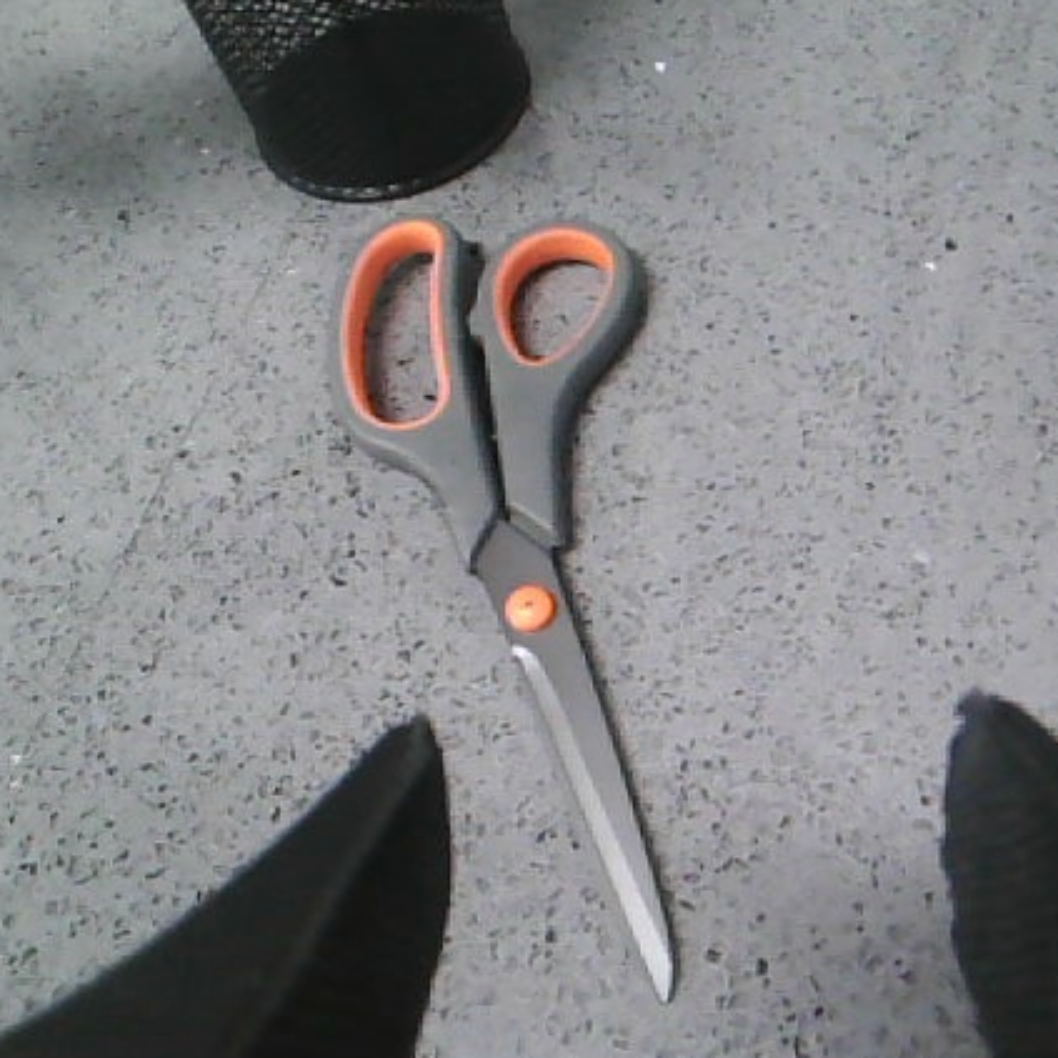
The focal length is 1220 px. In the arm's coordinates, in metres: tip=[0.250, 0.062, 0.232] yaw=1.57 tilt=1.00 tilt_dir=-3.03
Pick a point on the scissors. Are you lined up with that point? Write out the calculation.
Scissors: pixel (491, 438)
Going straight down, the gripper lands at: (832, 1050)
Offset right in the image ~ -0.066 m
Offset up in the image ~ 0.132 m
Image right, in the arm's axes = (cos(yaw), sin(yaw)) = (cos(1.57), sin(1.57)) = (0.001, 1.000)
Image up, in the arm's axes = (-sin(yaw), cos(yaw)) = (-1.000, 0.001)
Move = offset right * image right + offset up * image up = -0.066 * (0.001, 1.000) + 0.132 * (-1.000, 0.001) = (-0.132, -0.066) m
New position = tip + move = (0.250, 0.062) + (-0.132, -0.066) = (0.118, -0.004) m
Distance to move = sqrt((-0.132)**2 + (-0.066)**2) = 0.148 m
Lined up (within 0.02 m)? 0.148 >= 0.02, so no
